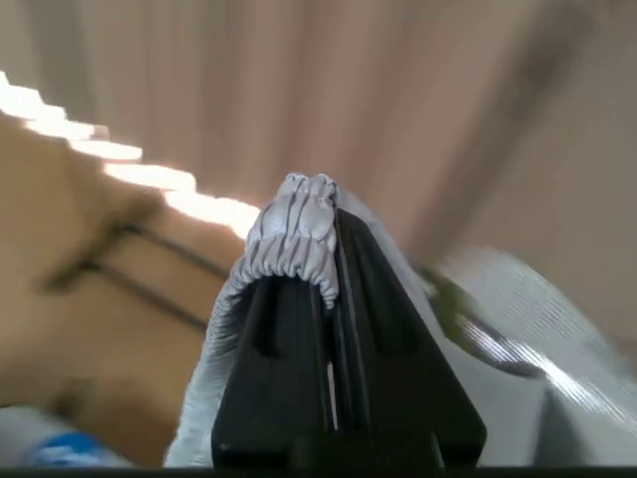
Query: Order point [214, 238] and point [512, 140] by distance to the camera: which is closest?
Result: point [512, 140]
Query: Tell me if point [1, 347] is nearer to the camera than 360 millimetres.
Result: nope
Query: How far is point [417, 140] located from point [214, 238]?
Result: 557 millimetres
